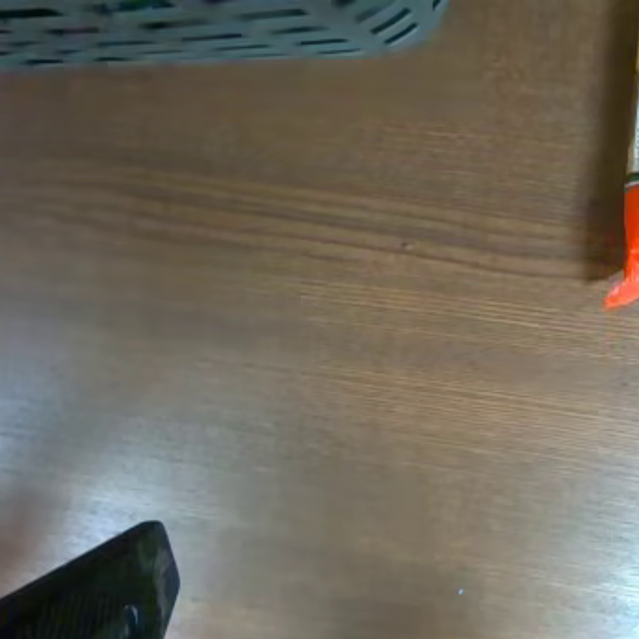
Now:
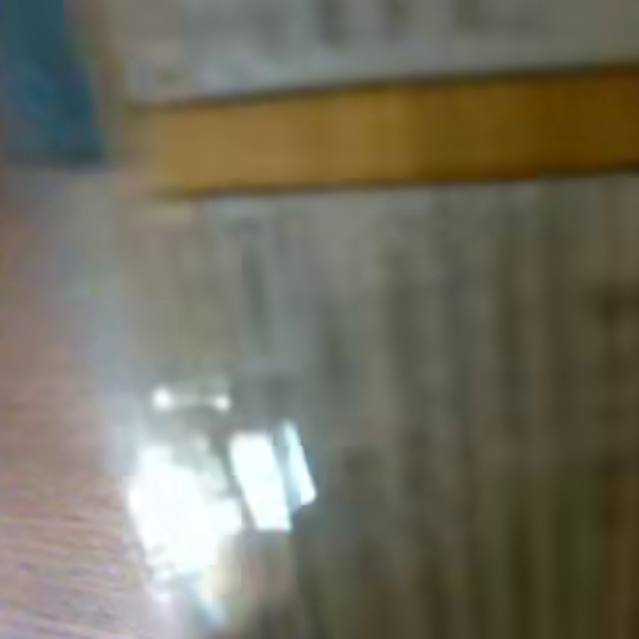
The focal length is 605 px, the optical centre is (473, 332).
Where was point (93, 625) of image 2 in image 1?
[449, 206]
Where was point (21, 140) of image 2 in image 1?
out of view
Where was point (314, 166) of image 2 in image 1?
out of view
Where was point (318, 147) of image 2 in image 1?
out of view
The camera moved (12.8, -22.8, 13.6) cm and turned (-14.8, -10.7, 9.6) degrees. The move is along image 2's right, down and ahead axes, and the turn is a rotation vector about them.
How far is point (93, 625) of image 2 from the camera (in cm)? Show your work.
In image 1: (449, 206)
Lens distortion: small
Corrected for the turn = (449, 206) rotated by (14.8, 10.7, -9.6) degrees = (529, 25)
Disparity in y = 25 - 625 = -600 px
Pixels from centre = 25 - 332 = -307 px
Depth = (focal length · move down - pixels from centre · move ahead) / disparity = (605 · (-22.8) - (-307) · 13.6) / (-600) = (-13794 - (-4175.2)) / (-600) = -9618.8 / (-600) = 16.0 cm
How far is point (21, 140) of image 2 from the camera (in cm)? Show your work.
In image 1: out of view, so can't triangulate
Depth ≈ 9.4 cm
